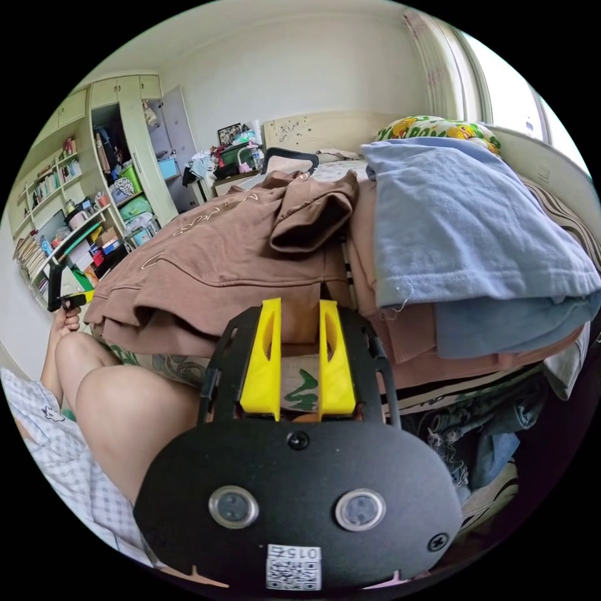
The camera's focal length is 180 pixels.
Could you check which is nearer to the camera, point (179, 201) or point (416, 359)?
point (416, 359)

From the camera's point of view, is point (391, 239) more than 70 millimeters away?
yes

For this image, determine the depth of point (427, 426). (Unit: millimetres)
228

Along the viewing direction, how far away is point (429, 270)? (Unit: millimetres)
107

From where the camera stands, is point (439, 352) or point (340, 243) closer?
point (439, 352)

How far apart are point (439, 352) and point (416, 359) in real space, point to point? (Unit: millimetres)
24

